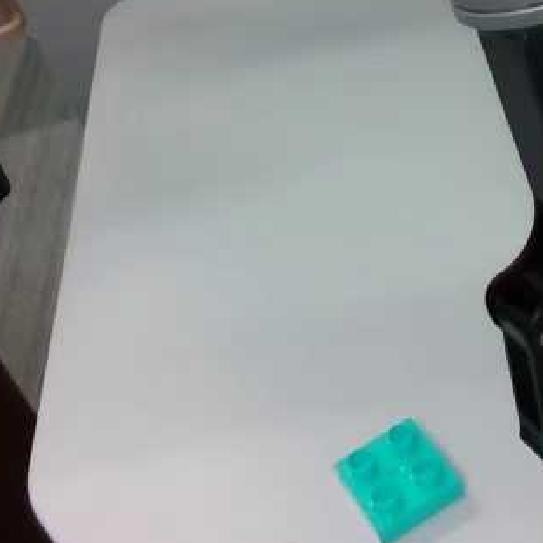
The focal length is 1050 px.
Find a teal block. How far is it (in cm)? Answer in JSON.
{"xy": [399, 475], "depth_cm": 33.9}
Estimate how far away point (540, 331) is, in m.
0.248
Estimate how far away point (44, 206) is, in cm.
188.8
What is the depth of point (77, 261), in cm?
48.3
